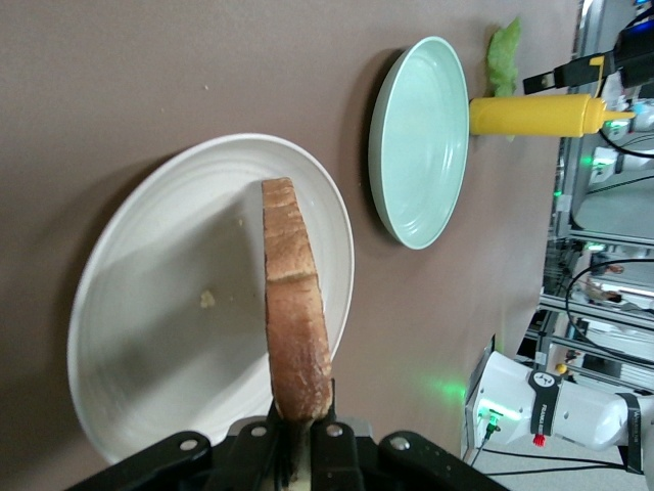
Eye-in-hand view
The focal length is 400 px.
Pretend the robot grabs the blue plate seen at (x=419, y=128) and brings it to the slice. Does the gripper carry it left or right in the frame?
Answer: Left.
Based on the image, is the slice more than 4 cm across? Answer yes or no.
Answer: No.
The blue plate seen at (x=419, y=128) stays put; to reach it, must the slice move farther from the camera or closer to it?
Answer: Farther.
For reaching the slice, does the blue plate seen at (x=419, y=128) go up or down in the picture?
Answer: Down.
